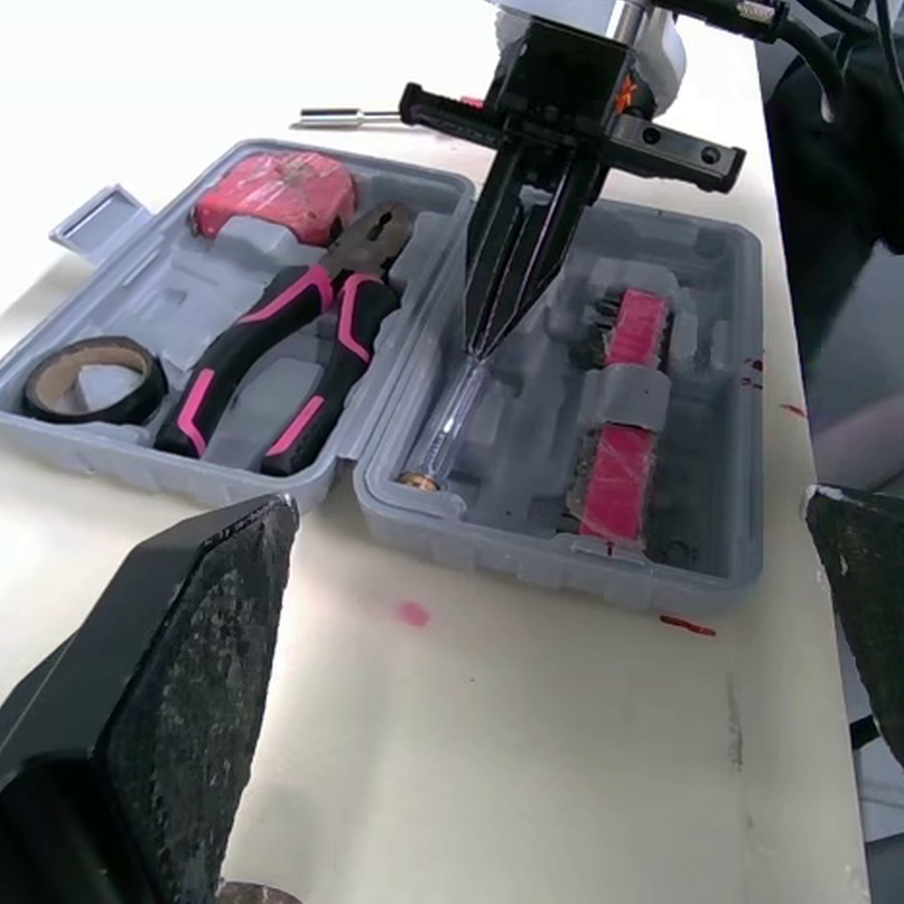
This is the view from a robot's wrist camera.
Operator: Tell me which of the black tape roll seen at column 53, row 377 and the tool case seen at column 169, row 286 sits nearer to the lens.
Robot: black tape roll
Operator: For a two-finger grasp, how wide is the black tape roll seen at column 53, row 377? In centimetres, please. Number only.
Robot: 4.6
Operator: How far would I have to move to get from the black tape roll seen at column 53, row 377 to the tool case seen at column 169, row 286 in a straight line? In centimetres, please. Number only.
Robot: 6.4
